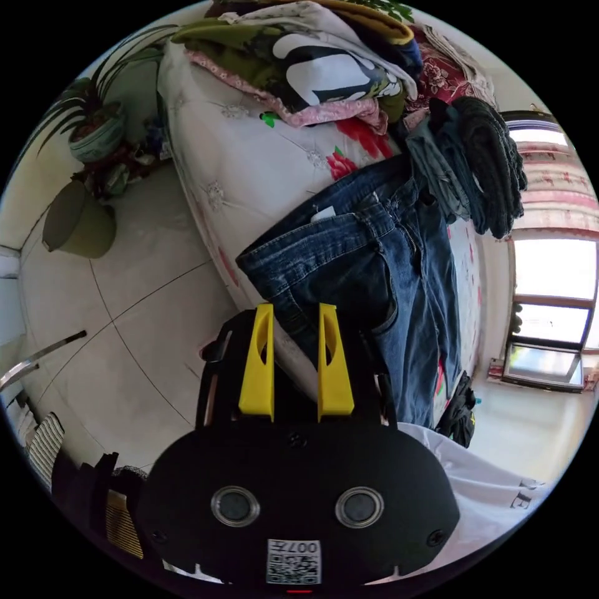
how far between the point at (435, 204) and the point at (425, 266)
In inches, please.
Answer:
Looks like 6.7in.
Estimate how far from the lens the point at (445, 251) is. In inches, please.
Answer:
The depth is 13.9in.
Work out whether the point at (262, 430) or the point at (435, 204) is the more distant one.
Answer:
The farther one is the point at (435, 204).
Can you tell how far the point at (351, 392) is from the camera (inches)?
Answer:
2.6in or so.
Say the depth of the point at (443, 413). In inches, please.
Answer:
About 28.0in.
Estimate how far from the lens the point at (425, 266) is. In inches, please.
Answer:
12.4in from the camera.
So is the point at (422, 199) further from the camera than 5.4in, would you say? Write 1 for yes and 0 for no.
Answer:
1
